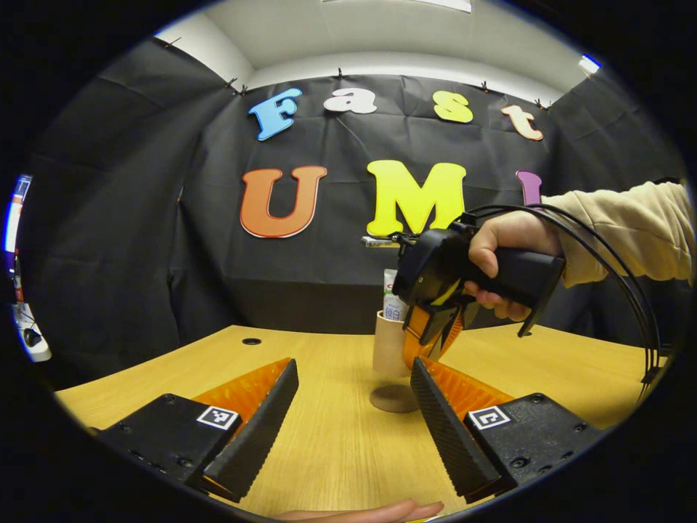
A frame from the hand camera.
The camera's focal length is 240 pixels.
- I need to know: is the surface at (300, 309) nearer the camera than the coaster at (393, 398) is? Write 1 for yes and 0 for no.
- 0
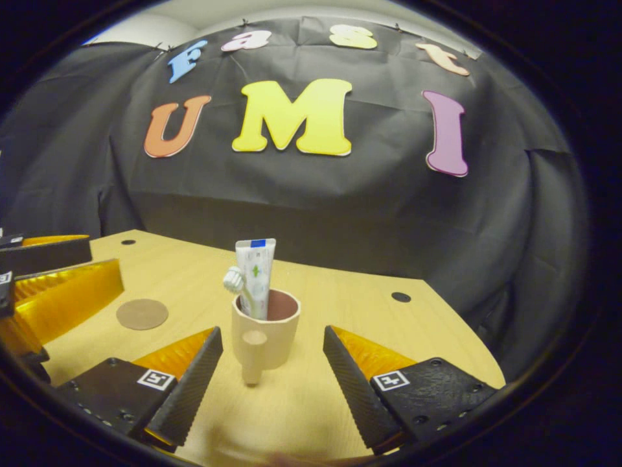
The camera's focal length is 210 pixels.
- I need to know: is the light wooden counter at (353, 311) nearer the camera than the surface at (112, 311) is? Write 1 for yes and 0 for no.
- 0
